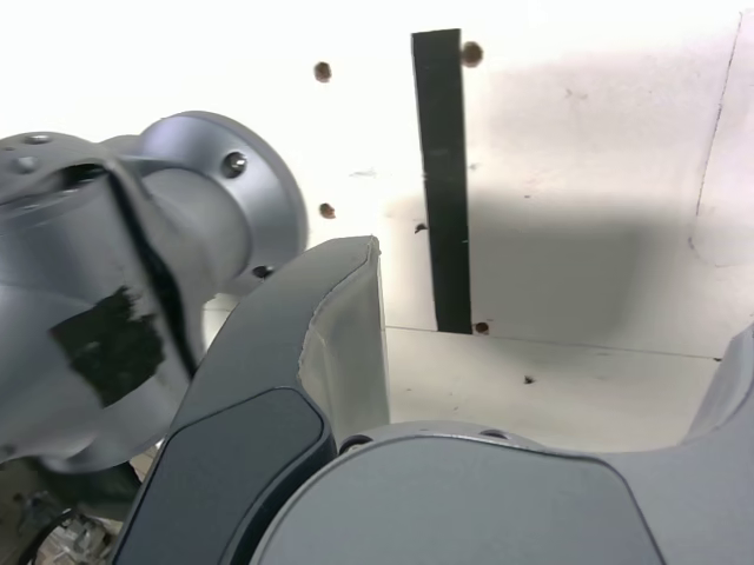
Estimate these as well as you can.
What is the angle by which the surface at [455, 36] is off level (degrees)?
Approximately 0 deg

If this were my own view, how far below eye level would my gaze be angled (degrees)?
Approximately 53 deg

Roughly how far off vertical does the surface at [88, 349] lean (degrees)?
Approximately 8 deg

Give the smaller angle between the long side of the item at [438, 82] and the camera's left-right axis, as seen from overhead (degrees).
Approximately 82 deg

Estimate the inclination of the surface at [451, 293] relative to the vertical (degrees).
Approximately 89 deg

